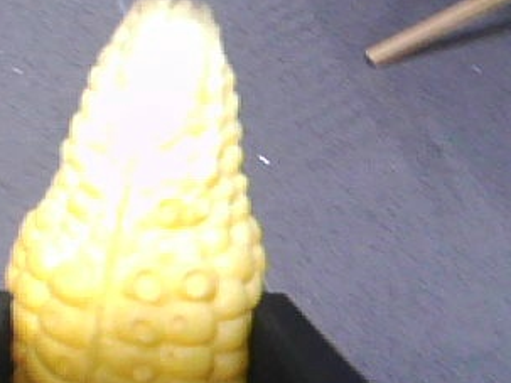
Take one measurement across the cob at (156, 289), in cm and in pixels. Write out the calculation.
Actual size ≈ 3.4 cm
Endpoints: (6, 285), (259, 292)
Apparent size = √((259 − 6)² + (292 − 285)²) = 253 px
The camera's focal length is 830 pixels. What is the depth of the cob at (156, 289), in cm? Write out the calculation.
Distance = focal length × actual size ÷ apparent size = 830 × 3.4 ÷ 253 = 11.2 cm
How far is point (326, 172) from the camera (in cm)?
63.8
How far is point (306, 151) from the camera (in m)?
0.64
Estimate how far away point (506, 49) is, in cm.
77.7
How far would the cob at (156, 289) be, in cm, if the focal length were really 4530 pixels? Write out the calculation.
Distance = focal length × actual size ÷ apparent size = 4530 × 3.4 ÷ 253 = 60.9 cm
